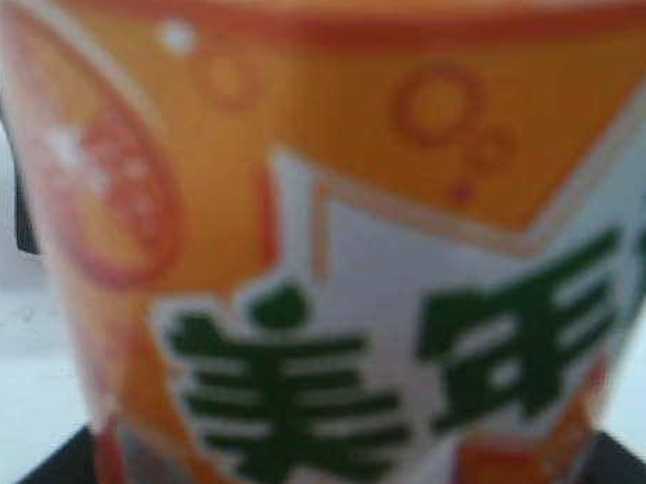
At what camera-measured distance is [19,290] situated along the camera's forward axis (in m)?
0.232

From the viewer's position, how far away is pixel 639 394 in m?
0.213

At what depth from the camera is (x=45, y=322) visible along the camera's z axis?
0.222 metres

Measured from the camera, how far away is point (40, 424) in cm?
19.5

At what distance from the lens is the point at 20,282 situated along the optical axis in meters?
0.235

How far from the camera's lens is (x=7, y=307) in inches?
8.89

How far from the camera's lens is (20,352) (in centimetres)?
21.3
